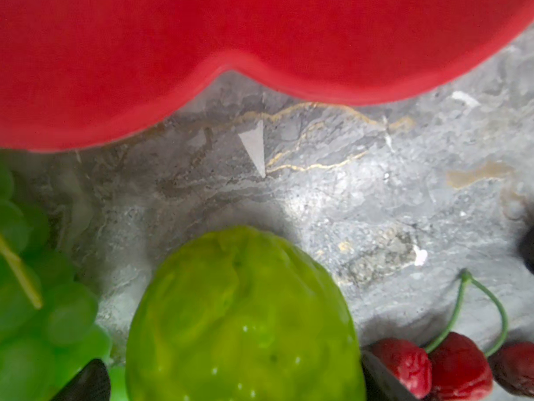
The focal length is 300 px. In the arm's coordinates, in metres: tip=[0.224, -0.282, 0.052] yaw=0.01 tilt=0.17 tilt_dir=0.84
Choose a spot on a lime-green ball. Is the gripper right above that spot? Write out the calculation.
Lime-green ball: pixel (246, 333)
Where the gripper would land: (216, 291)
Error right in the picture ≈ 0.002 m
Error up in the picture ≈ 0.028 m, ignoring height (the point only appears below the landing spot because of the viewpoint)
Picture right, in the arm's axes = (cos(yaw), sin(yaw)) = (cos(0.01), sin(0.01)) = (1.000, 0.010)
Picture up, in the arm's axes = (-sin(yaw), cos(yaw)) = (-0.010, 1.000)
Move = error right × picture right + error up × picture up = 0.002 × (1.000, 0.010) + 0.028 × (-0.010, 1.000) = (0.002, 0.028) m
New position = tip + move = (0.224, -0.282) + (0.002, 0.028) = (0.226, -0.254) m
Length of the move = √(0.002² + 0.028²) = 0.028 m
Lined up (within 0.02 m)? 0.028 ≥ 0.02, so no
